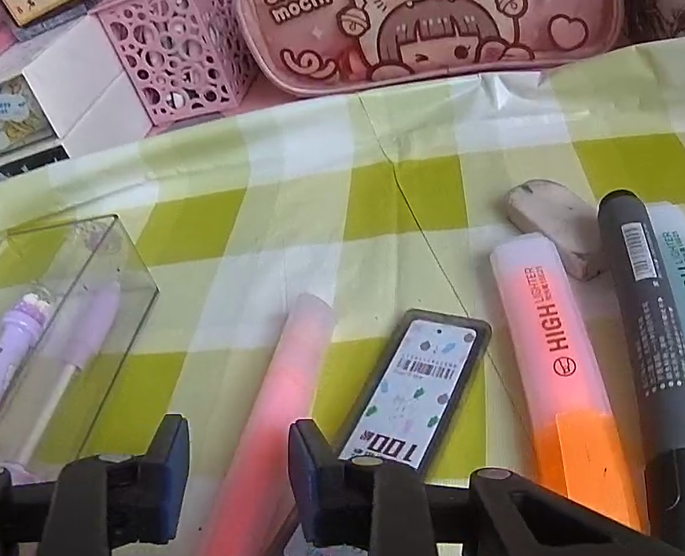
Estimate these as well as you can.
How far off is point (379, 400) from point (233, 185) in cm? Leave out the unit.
16.6
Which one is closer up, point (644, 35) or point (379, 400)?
point (379, 400)
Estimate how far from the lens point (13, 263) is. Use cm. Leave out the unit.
30.6
